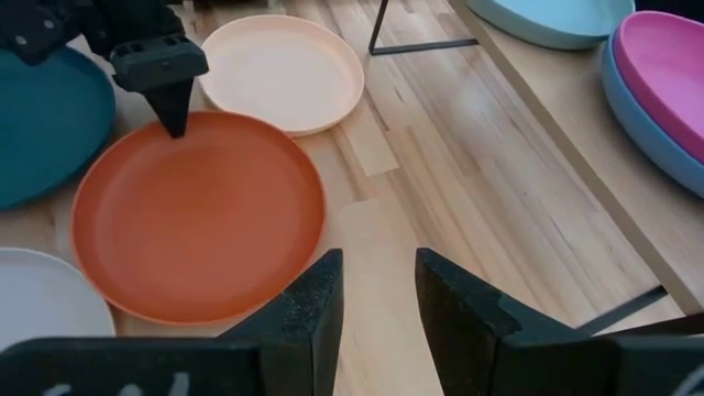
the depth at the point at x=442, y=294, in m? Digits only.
0.084
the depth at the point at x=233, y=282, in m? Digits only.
0.292
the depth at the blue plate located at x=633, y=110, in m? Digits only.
0.227
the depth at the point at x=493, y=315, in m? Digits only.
0.066
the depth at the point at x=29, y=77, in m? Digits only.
0.346
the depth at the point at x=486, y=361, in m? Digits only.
0.064
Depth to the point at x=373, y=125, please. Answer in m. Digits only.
0.413
